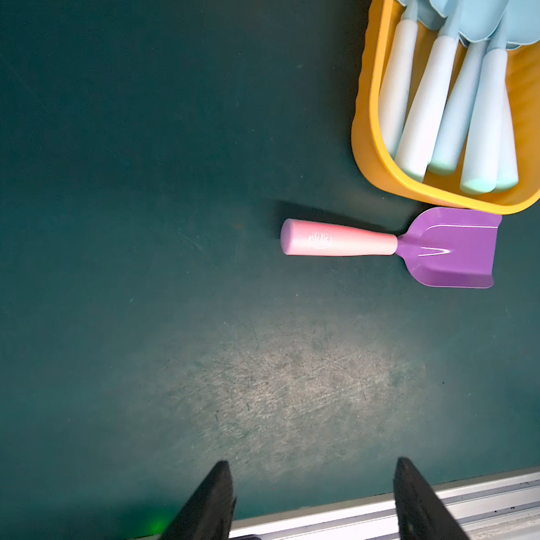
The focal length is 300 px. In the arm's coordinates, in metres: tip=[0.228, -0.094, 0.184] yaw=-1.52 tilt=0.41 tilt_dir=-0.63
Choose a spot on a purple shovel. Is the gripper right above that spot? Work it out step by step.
Purple shovel: pixel (446, 248)
Spot straight below the gripper: (261, 314)
Error right in the image ≈ 0.171 m
Error up in the image ≈ 0.051 m
Image right, in the arm's axes = (cos(yaw), sin(yaw)) = (cos(-1.52), sin(-1.52)) = (0.051, -0.999)
Image up, in the arm's axes = (-sin(yaw), cos(yaw)) = (0.999, 0.051)
Move = error right · image right + error up · image up = 0.171 · (0.051, -0.999) + 0.051 · (0.999, 0.051) = (0.060, -0.168) m
New position = tip + move = (0.228, -0.094) + (0.060, -0.168) = (0.288, -0.262) m
Distance to move = √(0.060² + (-0.168)²) = 0.178 m
Lined up (within 0.02 m)? 0.178 ≥ 0.02, so no
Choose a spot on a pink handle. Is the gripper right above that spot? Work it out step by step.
Pink handle: pixel (305, 237)
Spot straight below the gripper: (261, 314)
Error right in the image ≈ 0.031 m
Error up in the image ≈ 0.061 m
Image right, in the arm's axes = (cos(yaw), sin(yaw)) = (cos(-1.52), sin(-1.52)) = (0.051, -0.999)
Image up, in the arm's axes = (-sin(yaw), cos(yaw)) = (0.999, 0.051)
Move = error right · image right + error up · image up = 0.031 · (0.051, -0.999) + 0.061 · (0.999, 0.051) = (0.063, -0.028) m
New position = tip + move = (0.228, -0.094) + (0.063, -0.028) = (0.291, -0.122) m
Distance to move = √(0.063² + (-0.028)²) = 0.069 m
Lined up (within 0.02 m)? 0.069 ≥ 0.02, so no
